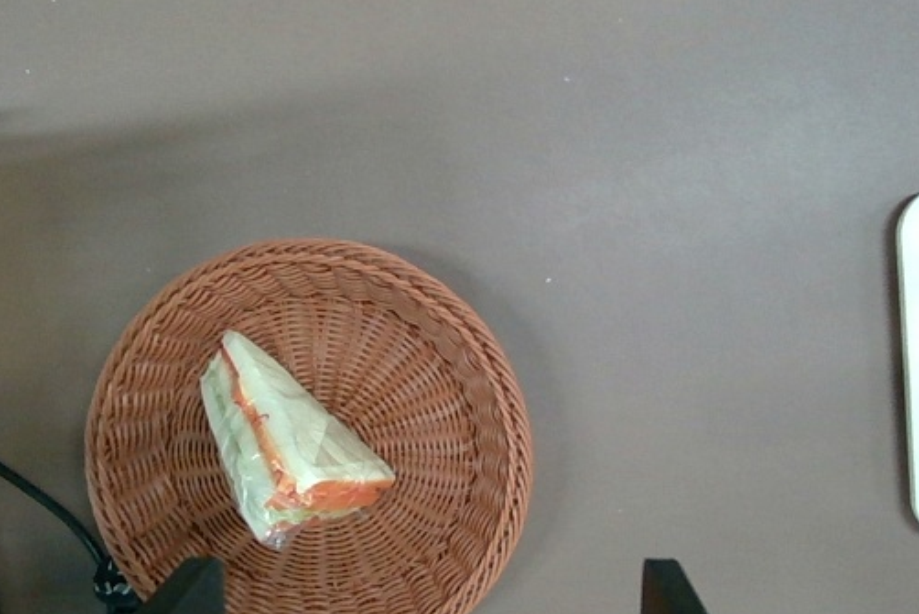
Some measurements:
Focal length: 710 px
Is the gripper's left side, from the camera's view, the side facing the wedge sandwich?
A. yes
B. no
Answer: A
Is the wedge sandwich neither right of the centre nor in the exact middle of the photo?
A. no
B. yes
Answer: B
